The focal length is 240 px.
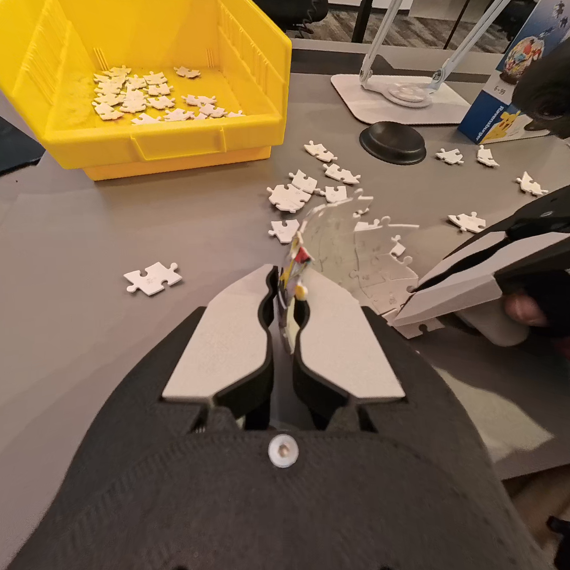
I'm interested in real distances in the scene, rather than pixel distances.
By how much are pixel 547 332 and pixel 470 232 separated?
136 millimetres

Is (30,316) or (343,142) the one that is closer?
(30,316)

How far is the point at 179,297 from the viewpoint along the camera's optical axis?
184 mm

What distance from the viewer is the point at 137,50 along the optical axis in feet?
1.161

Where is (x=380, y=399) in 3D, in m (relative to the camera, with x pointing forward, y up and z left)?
(0.062, -0.030, -0.025)

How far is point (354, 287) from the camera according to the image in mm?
181

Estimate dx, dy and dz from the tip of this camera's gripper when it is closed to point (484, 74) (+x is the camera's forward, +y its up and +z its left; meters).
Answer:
(0.361, 0.433, -0.420)

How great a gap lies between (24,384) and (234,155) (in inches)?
10.02

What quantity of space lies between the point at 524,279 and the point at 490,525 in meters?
0.141

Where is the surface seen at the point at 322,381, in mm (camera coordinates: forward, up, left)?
(67, -27, -10)

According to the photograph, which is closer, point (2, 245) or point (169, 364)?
point (169, 364)

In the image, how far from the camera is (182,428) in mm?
56

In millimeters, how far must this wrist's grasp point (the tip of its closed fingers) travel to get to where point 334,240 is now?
43

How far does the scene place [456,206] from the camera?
27.1 centimetres

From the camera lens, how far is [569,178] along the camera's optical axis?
32.3 centimetres

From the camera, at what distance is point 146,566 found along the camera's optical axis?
0.118 ft

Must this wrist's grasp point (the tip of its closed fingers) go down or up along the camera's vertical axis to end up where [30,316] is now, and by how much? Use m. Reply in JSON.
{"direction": "down", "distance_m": 0.032}

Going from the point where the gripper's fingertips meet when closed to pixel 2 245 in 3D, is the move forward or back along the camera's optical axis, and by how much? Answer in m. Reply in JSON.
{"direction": "forward", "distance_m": 0.051}

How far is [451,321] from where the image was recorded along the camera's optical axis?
18.9 centimetres

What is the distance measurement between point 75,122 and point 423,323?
371 mm

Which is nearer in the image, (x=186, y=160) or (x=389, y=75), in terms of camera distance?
(x=186, y=160)

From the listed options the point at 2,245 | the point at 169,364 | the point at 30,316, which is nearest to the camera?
the point at 169,364

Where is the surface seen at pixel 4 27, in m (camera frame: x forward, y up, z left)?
(0.179, 0.193, 0.211)

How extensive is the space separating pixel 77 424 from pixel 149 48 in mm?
491

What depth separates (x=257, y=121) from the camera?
22.9 cm

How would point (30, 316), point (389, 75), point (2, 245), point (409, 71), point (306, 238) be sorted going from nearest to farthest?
point (306, 238), point (30, 316), point (2, 245), point (389, 75), point (409, 71)

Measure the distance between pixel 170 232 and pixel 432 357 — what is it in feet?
0.780
